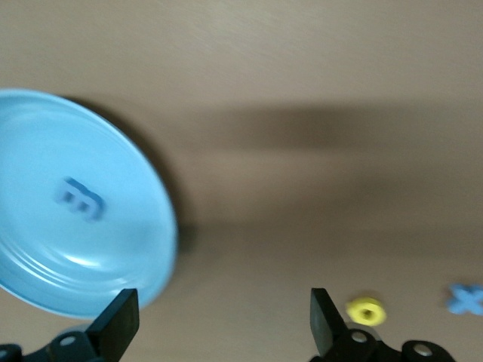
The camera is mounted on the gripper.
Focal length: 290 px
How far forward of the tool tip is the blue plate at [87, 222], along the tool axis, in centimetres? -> 8.6 cm.
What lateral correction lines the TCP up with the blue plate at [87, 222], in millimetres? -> Left: 123 mm.
